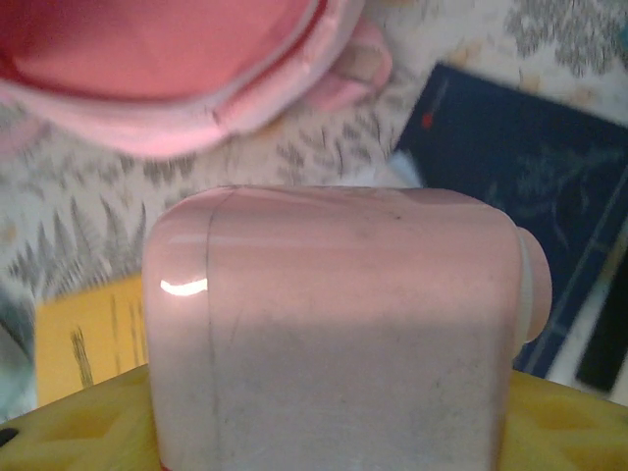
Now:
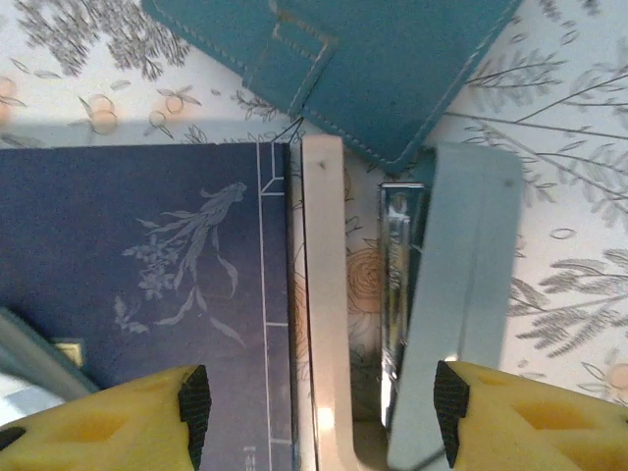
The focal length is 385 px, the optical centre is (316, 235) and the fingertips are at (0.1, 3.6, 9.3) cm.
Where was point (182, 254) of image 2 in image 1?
[556, 174]
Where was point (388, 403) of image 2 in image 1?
out of view
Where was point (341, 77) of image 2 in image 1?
out of view
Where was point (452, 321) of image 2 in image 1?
out of view
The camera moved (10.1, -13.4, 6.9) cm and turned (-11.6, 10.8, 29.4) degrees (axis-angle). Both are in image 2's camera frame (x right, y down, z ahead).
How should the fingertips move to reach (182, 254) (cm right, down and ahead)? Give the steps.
Match in image 1: (556, 174)
Lens distortion: small
Without the rotation = (556, 174) rotated by (11.6, -10.8, -29.4) degrees = (404, 8)
Parallax in y = 8 - 254 = -246 px
Pixels from centre = 8 - 235 = -227 px
Depth = (focal length × move down - pixels from centre × move ahead) / parallax = (385 × (-13.4) - (-227) × 6.9) / (-246) = (-5159 - (-1566.3)) / (-246) = -3592.7 / (-246) = 14.6 cm
Right of the camera = (x - centre x) × depth / focal length = (182 - 316) × 14.6 / 385 = -5.1 cm
Down from the camera = (y - centre y) × depth / focal length = (254 - 235) × 14.6 / 385 = 0.7 cm
Offset = (right, down, depth) - fingertips = (-5.1, 0.7, 14.6) - (0.1, 3.6, 9.3) = (-5.2, -2.9, 5.3) cm
Between the fingers? no
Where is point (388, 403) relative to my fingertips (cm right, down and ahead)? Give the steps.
Match in image 1: out of view, so can't triangulate
Depth ≈ 12.8 cm
Right of the camera = (x - centre x) × depth / focal length = (388 - 316) × 12.8 / 385 = 2.4 cm
Down from the camera = (y - centre y) × depth / focal length = (403 - 235) × 12.8 / 385 = 5.6 cm
Offset = (right, down, depth) - fingertips = (2.4, 5.6, 12.8) - (0.1, 3.6, 9.3) = (2.3, 2.0, 3.5) cm
Between the fingers? no
